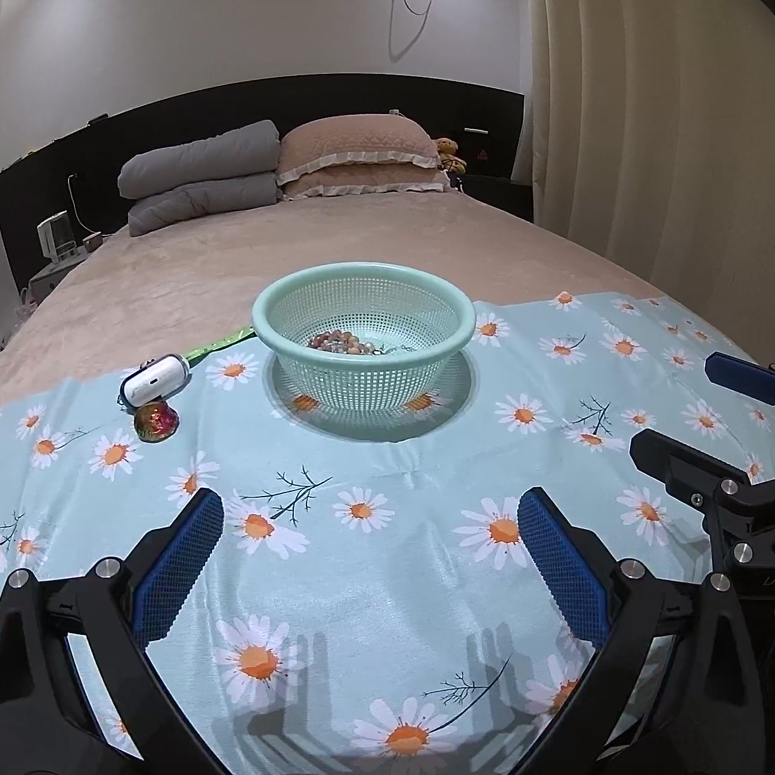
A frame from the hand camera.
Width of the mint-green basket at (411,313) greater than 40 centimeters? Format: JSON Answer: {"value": false}
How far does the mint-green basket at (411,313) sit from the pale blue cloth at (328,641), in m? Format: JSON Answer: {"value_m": 0.350}
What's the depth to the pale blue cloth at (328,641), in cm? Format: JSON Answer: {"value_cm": 17.8}
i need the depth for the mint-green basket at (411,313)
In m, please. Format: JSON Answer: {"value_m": 0.425}
